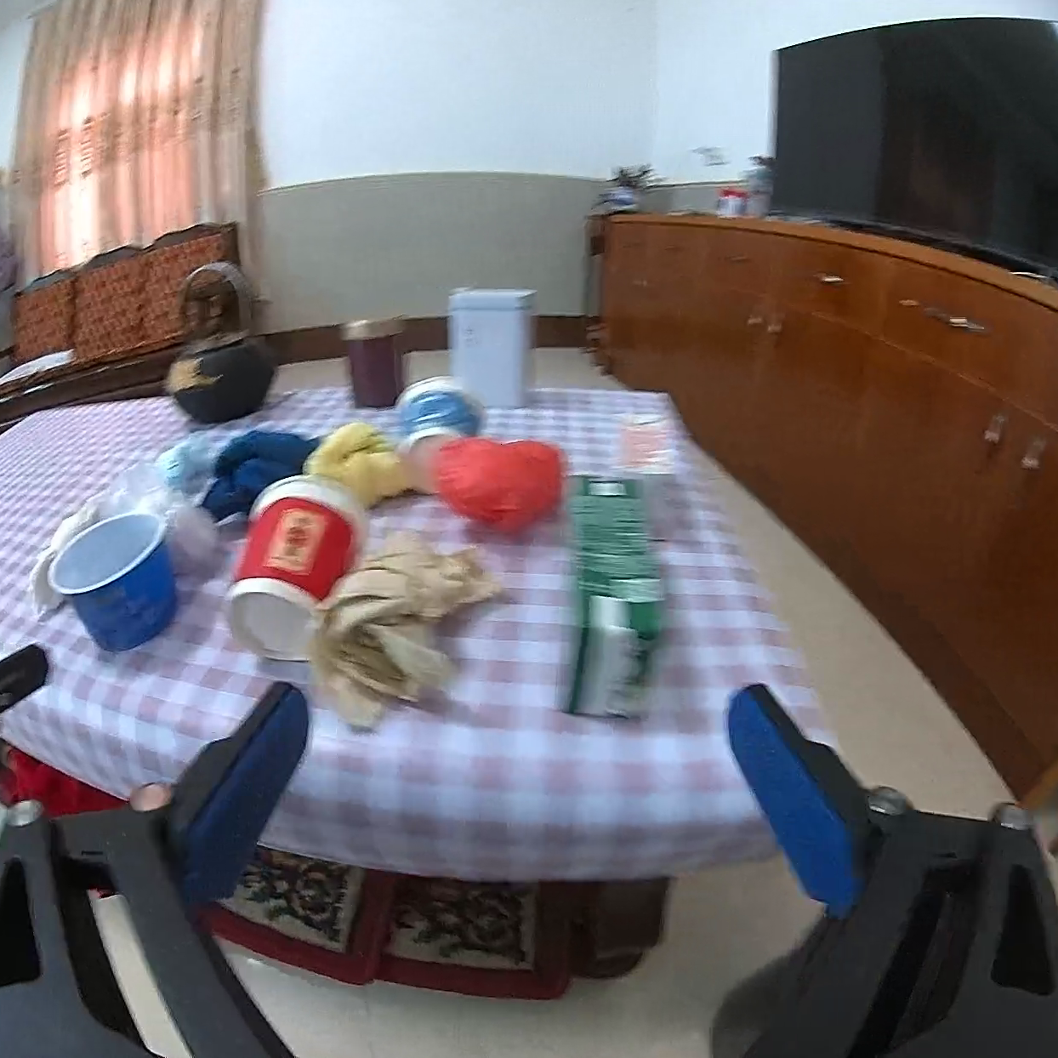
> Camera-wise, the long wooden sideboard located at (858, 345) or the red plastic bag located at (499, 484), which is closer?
the red plastic bag
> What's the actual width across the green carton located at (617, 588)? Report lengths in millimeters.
38 mm
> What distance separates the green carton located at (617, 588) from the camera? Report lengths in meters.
0.213 m
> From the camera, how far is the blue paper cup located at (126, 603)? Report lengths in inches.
8.9 in
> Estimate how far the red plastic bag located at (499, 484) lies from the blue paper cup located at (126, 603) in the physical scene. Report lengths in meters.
0.231 m
